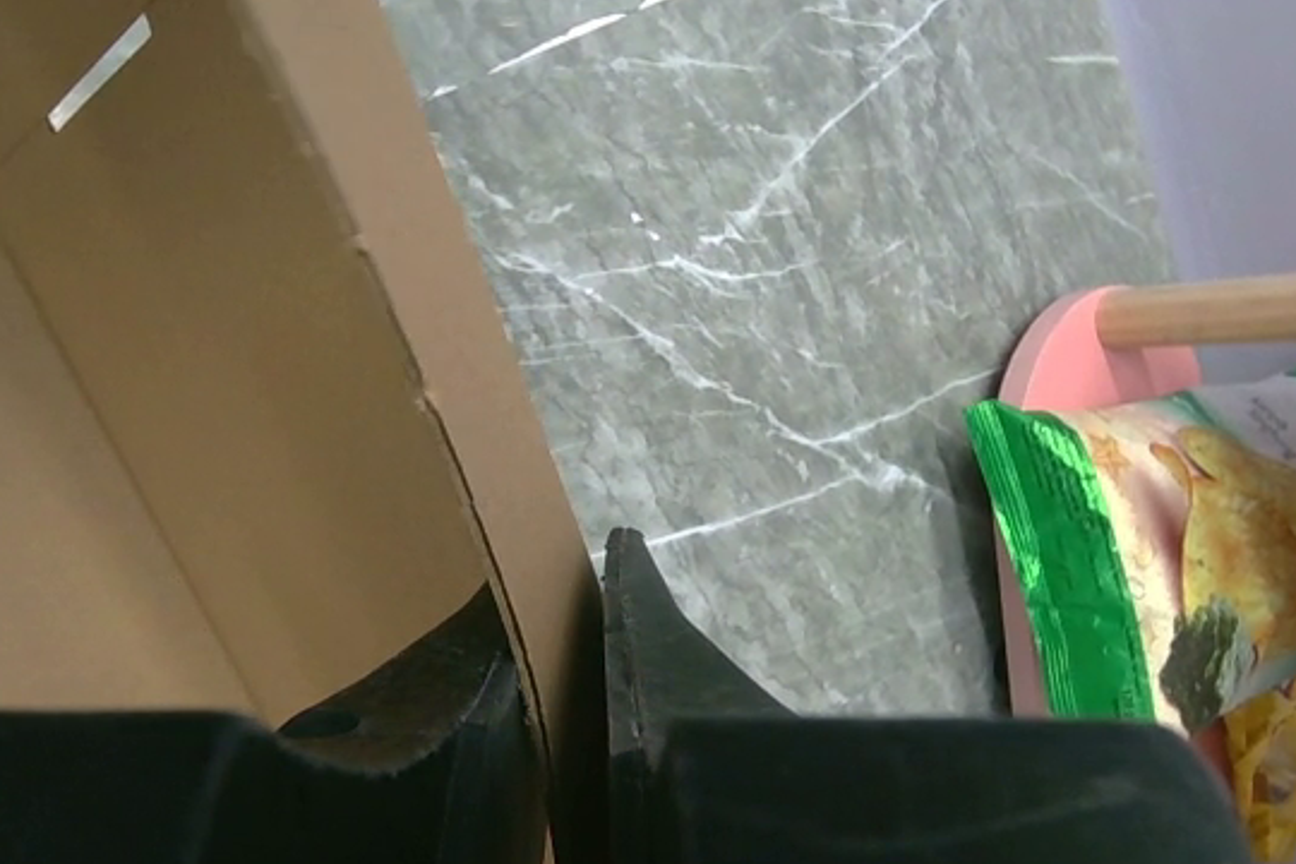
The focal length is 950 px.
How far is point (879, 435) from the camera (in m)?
0.434
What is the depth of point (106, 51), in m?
0.179
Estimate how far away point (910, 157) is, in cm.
44.0
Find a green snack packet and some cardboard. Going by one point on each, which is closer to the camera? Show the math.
Green snack packet: at (1182, 529), depth ≈ 39.5 cm
Cardboard: at (183, 426), depth ≈ 23.5 cm
Depths: 23.5 < 39.5
Closer to the camera: cardboard
